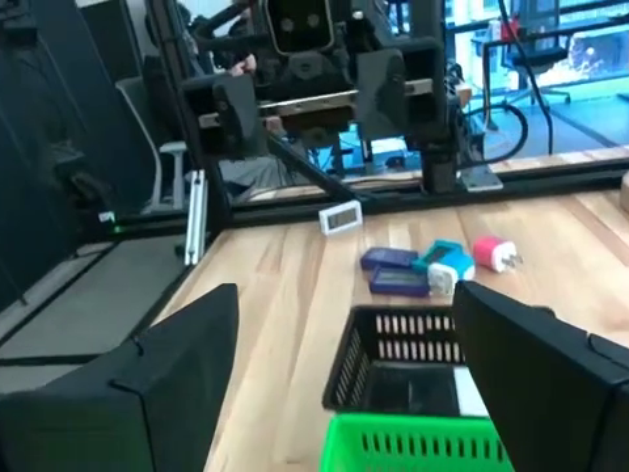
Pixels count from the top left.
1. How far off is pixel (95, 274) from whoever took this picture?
Pixel (95, 274) sits about 2810 mm away.
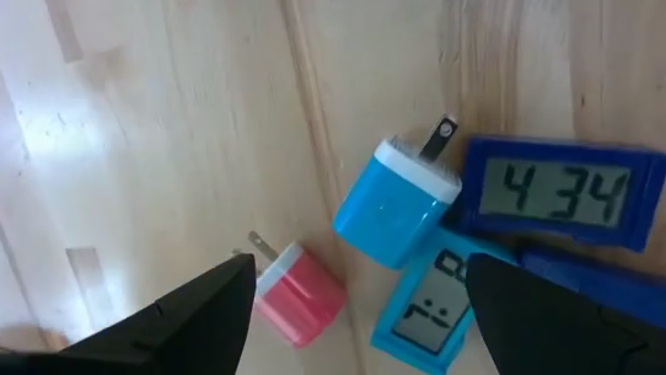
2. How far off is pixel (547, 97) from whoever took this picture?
Pixel (547, 97) sits about 146 mm away.
